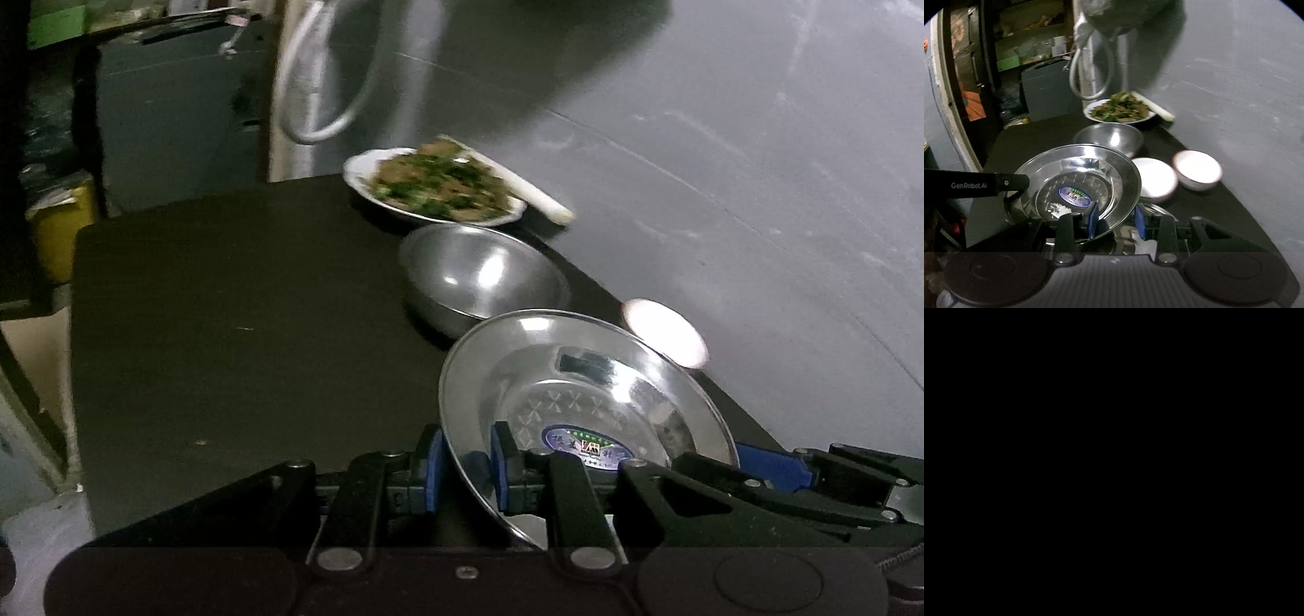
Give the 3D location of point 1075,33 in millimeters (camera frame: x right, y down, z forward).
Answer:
(-127, -418, 440)

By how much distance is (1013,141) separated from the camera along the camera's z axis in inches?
16.99

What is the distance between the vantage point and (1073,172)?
20.2 centimetres

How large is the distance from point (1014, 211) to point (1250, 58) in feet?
1.165

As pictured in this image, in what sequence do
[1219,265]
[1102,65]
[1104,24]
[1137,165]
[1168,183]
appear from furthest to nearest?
[1102,65] > [1104,24] > [1137,165] > [1168,183] > [1219,265]

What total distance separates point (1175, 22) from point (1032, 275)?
440 mm

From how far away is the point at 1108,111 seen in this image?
17.13 inches

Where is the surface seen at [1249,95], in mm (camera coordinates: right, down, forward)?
(198, -103, 191)

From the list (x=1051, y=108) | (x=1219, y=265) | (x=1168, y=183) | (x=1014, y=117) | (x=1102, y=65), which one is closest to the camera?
(x=1219, y=265)

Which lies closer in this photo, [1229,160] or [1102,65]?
[1229,160]

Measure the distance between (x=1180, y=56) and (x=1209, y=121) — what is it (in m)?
0.157

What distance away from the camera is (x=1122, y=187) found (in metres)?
0.171

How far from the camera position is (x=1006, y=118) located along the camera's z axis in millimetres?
1447

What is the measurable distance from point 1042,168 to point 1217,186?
0.932ft

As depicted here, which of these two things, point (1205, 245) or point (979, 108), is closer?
point (1205, 245)

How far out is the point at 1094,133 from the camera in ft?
1.165

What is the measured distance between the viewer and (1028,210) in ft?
0.531

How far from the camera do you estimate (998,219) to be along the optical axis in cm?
23.7

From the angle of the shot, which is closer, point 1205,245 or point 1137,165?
point 1205,245

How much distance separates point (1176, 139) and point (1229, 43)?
25.8 centimetres

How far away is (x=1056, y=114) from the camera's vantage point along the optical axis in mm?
1133

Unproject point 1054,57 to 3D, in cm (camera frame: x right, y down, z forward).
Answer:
(-64.6, -115.4, 156.8)

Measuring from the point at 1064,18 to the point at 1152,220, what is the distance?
6.988 feet
